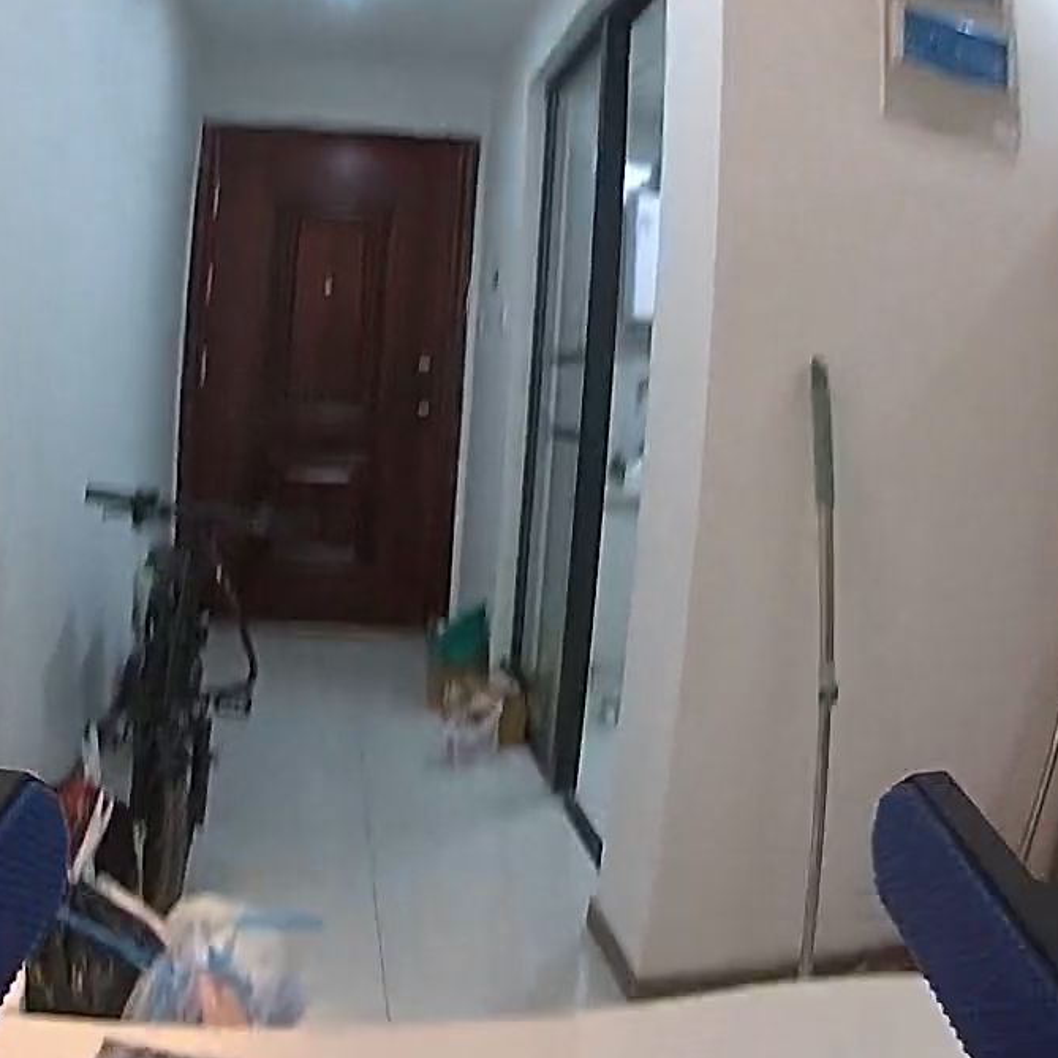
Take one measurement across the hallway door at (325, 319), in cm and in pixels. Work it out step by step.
Actual size: about 214.3 cm
Opposite edges: (306, 620), (338, 134)
Size in the image = sqrt((338 - 306)^2 + (620 - 134)^2) = 487 px
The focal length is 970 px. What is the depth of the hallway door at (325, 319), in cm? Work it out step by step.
Depth = focal length * actual size / size in the image = 970 * 214.3 / 487 = 426.8 cm
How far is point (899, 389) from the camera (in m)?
1.568
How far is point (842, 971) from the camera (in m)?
1.634
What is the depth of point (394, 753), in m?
2.894
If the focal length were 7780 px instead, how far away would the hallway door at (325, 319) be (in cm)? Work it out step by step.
Depth = focal length * actual size / size in the image = 7780 * 214.3 / 487 = 3423.5 cm
